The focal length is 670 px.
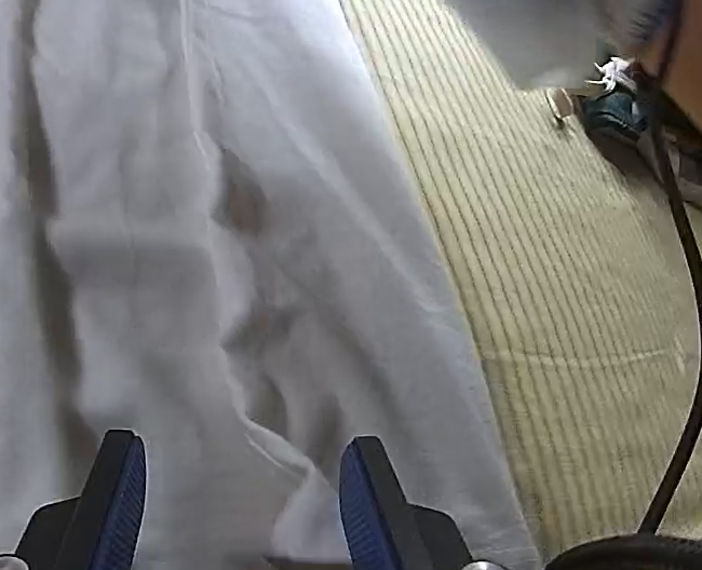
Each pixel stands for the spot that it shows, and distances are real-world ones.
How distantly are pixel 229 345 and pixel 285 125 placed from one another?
0.105 m

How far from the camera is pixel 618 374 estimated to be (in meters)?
0.303

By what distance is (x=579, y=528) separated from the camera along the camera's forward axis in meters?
0.234

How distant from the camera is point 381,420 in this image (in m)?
0.197

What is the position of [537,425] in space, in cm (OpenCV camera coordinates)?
(7.4, 5.4, 24.9)

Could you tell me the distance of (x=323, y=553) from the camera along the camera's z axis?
0.163 m

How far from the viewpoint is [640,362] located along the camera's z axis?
1.064 feet

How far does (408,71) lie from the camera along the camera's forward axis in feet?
1.133

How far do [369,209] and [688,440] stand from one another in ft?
0.695

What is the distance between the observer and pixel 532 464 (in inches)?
9.33

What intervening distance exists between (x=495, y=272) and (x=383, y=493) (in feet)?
0.642

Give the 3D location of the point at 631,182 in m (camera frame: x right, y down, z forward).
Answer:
(0.207, -0.072, 0.453)

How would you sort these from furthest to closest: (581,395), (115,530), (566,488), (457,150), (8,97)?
(457,150) → (581,395) → (566,488) → (8,97) → (115,530)

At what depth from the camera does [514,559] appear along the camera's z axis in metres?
0.194

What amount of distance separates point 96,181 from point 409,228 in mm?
118

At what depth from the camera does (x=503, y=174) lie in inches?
13.32

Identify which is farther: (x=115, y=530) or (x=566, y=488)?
(x=566, y=488)

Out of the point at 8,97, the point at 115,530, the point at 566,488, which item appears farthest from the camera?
the point at 566,488

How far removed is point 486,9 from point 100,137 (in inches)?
5.36

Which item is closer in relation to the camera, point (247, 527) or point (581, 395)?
point (247, 527)

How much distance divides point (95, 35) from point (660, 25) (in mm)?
208

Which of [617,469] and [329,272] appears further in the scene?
[617,469]

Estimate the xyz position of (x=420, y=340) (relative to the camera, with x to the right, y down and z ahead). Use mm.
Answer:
(24, 19, 224)
